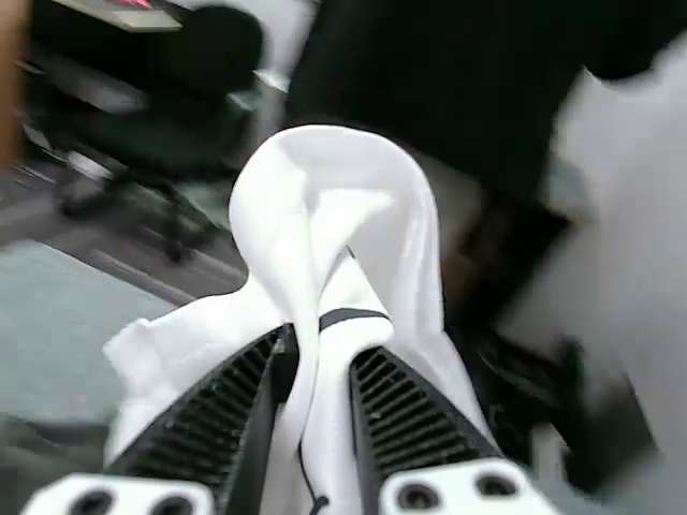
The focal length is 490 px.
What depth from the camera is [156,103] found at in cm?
181.0

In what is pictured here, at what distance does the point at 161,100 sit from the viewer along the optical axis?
1.857 metres

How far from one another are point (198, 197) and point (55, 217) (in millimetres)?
512

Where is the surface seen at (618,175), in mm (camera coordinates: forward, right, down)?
(1304, 765, -205)

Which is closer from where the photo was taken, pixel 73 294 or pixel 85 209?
pixel 73 294

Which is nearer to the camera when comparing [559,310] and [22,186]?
[559,310]

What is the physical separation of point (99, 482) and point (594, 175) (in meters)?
1.538

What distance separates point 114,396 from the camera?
0.495 metres

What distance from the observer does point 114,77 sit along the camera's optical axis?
6.220ft

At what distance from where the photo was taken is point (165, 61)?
1770 mm

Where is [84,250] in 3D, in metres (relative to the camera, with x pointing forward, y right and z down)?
(1.674, -0.843, -0.007)

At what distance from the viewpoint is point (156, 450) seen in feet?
0.276

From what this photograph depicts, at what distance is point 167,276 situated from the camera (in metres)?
1.654

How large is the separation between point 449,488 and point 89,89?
2.206 metres

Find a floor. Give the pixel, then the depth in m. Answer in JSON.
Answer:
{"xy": [114, 233], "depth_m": 1.792}

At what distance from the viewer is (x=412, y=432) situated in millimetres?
92

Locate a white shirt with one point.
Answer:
[334, 205]

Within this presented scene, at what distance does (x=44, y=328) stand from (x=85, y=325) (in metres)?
0.041

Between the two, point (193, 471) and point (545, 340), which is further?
point (545, 340)
